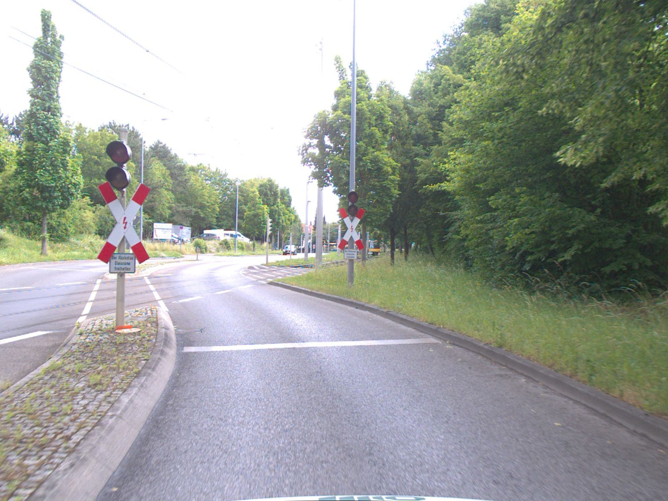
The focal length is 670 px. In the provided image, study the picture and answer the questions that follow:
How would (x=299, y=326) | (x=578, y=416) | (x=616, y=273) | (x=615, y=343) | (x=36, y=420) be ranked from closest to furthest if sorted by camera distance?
(x=36, y=420)
(x=578, y=416)
(x=615, y=343)
(x=299, y=326)
(x=616, y=273)

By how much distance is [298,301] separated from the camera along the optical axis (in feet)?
59.9

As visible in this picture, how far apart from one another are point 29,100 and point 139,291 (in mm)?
21216

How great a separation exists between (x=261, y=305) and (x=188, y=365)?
8.38m

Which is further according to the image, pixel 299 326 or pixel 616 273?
pixel 616 273

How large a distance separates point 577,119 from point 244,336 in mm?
6185

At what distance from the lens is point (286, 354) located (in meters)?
9.48

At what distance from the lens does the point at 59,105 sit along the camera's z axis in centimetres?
3876

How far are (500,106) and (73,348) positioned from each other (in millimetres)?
11593

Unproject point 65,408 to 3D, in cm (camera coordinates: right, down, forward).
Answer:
(-226, 127, 569)

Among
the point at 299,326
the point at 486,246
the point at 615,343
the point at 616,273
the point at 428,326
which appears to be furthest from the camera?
the point at 486,246

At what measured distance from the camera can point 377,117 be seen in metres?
29.4

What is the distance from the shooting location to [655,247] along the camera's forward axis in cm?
1561

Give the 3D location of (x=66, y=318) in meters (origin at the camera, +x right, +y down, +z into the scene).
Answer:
(-5.56, 1.35, 14.03)

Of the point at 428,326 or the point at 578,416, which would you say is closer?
the point at 578,416

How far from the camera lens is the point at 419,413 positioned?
6.23 metres

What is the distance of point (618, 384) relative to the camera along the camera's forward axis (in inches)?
258

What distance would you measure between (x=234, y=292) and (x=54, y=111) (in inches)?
891

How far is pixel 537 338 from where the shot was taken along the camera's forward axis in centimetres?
848

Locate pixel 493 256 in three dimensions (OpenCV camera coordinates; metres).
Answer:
(5.29, 0.17, 22.33)

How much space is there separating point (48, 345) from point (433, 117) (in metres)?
30.9

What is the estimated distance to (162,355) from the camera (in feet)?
27.8

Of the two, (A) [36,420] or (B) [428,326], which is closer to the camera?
(A) [36,420]
